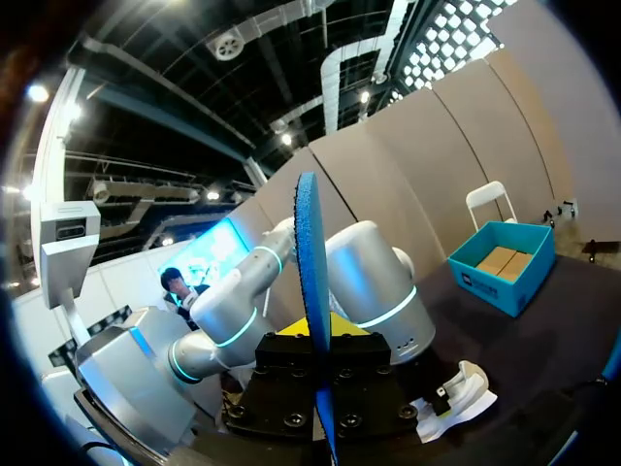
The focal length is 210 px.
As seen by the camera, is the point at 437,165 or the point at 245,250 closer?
the point at 437,165

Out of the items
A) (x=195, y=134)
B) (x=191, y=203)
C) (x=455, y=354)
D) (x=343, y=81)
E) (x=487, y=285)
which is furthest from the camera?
(x=191, y=203)

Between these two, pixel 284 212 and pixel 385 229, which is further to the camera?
pixel 284 212

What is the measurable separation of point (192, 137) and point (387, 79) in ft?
18.103

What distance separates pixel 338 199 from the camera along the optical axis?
1.664 meters

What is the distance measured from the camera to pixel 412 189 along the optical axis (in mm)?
1814

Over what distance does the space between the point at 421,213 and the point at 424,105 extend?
1.090 metres

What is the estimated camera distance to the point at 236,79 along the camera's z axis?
9.503 feet

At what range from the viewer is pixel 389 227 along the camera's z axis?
1.756 meters

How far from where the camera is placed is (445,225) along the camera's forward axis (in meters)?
1.787

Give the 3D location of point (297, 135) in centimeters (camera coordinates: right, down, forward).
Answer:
(-81.3, -313.5, 561.1)

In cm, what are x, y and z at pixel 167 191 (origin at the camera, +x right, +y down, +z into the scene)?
(-412.7, -123.7, 411.4)

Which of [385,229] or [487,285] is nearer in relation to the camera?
[487,285]

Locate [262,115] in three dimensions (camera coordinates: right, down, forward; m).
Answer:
(-1.666, -3.339, 4.613)

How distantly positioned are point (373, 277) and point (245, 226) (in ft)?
6.593

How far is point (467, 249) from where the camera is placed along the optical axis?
0.718 m

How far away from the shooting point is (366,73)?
447.6cm

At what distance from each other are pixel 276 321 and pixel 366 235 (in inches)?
88.36

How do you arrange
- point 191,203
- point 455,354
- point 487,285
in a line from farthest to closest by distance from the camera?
point 191,203
point 487,285
point 455,354

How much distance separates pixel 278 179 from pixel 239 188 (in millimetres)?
5012

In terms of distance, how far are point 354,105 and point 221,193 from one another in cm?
500.0

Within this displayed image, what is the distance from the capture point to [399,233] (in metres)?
1.778

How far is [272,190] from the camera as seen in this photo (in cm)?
190.4
